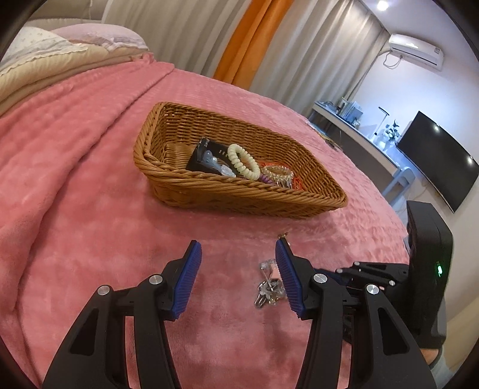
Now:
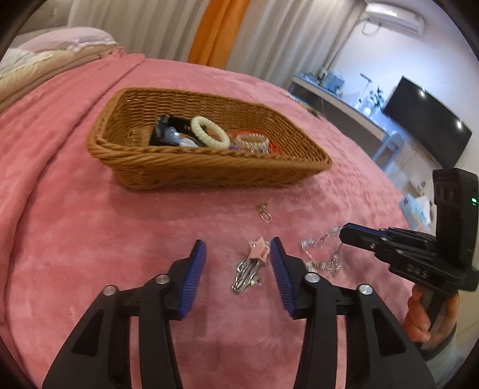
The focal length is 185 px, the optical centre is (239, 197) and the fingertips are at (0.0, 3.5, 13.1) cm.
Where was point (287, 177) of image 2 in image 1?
[306, 210]
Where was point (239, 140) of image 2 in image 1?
[267, 170]
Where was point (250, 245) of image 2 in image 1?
[271, 267]
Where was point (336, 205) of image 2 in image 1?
[345, 239]
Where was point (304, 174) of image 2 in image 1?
[322, 209]
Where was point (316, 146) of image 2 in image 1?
[334, 182]
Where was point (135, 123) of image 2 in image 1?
[169, 137]
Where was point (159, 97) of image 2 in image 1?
[194, 116]
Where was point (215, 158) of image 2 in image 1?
[253, 190]
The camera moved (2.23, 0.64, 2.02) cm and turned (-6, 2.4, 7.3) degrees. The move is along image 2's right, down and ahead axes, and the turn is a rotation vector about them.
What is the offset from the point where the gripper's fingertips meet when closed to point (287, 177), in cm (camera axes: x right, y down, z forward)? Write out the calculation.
Same point in image 1: (306, 210)
Lens distortion: too large to triangulate
Depth: about 22.1 cm
Right of the camera: about 6.0 cm
Down from the camera: about -2.5 cm
From the fingertips = (right, down, depth) - fingertips = (6.0, -2.5, 22.1) - (0.0, 3.5, 13.1) = (6.0, -6.0, 9.0) cm
Would the fingertips close on that exact spot? no
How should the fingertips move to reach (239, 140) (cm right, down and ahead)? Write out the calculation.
Same point in image 1: (267, 170)
Lens distortion: small
Without the rotation = (267, 170) rotated by (6, -2.4, -7.3) degrees = (255, 147)
Disparity in x = 255 - 239 = 16 px
Pixels from centre = 255 - 239 = 16 px
Depth = (focal length * move right - pixels from centre * move ahead) / disparity = (185 * 2.23 - 16 * 2.02) / 16 = (412.55 - 32.32) / 16 = 380.23 / 16 = 23.8 cm
Right of the camera: about 0.1 cm
Down from the camera: about -7.7 cm
From the fingertips = (right, down, depth) - fingertips = (0.1, -7.7, 23.8) - (0.0, 3.5, 13.1) = (0.1, -11.2, 10.7) cm
Would the fingertips close on that exact spot? no
